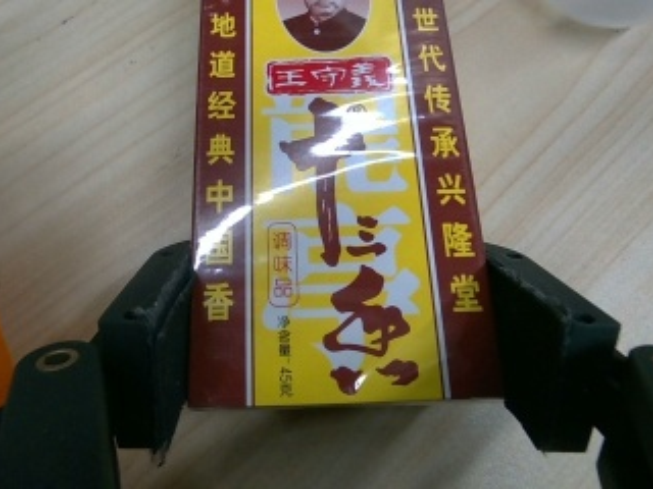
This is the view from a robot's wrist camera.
Which one is less deep in the scene, pixel column 58, row 74 or the box seen at column 333, row 153?
=> box seen at column 333, row 153
Which one is less deep in the scene, pixel column 119, row 53 or pixel column 143, row 302?
=> pixel column 143, row 302
So how far away from us is pixel column 298, row 239 in this picture? Report lengths in cm. Roughly is fine.
=> 8
